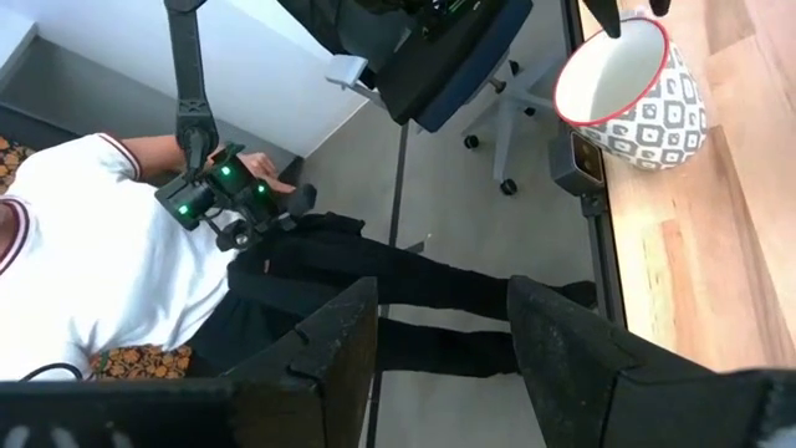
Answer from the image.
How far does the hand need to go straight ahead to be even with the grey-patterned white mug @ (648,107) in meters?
0.184m.
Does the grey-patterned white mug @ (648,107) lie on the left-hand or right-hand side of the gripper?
Right.
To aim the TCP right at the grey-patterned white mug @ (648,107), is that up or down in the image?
Up.
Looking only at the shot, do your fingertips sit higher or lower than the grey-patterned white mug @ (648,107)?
Lower.
